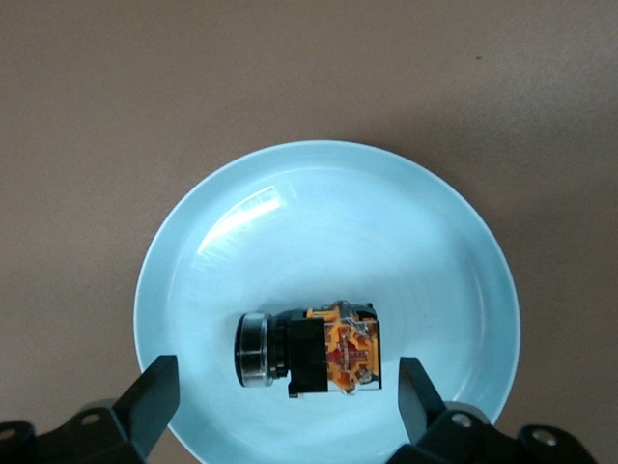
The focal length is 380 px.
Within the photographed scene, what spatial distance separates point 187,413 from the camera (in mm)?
196

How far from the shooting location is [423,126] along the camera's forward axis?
182 millimetres

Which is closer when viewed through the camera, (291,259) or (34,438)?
(34,438)

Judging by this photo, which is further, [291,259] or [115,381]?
[115,381]

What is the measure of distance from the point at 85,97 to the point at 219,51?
0.075m

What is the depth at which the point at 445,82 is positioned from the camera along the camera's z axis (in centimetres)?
17.9

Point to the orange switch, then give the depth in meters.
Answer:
[309, 350], 0.167 meters

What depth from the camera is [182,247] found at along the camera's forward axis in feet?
0.608

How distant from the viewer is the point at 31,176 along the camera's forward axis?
200 millimetres

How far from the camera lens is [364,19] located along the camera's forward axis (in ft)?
0.582

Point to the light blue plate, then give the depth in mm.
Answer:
[319, 213], 180 mm

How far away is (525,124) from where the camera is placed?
0.178 metres

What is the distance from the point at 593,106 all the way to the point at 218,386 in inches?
9.13

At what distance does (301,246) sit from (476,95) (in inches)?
4.37

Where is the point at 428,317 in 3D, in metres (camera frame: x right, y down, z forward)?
(0.057, 0.040, 0.184)

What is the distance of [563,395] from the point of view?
0.639ft

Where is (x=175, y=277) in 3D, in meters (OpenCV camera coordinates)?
(-0.069, 0.021, 0.188)

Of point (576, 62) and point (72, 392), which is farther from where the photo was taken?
point (72, 392)
